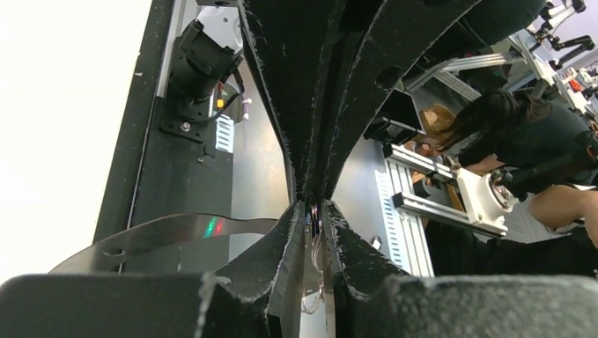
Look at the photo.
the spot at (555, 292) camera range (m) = 0.032
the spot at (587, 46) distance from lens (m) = 2.512
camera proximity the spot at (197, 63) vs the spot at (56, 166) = spot at (56, 166)
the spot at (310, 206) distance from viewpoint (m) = 0.149
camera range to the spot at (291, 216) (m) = 0.122
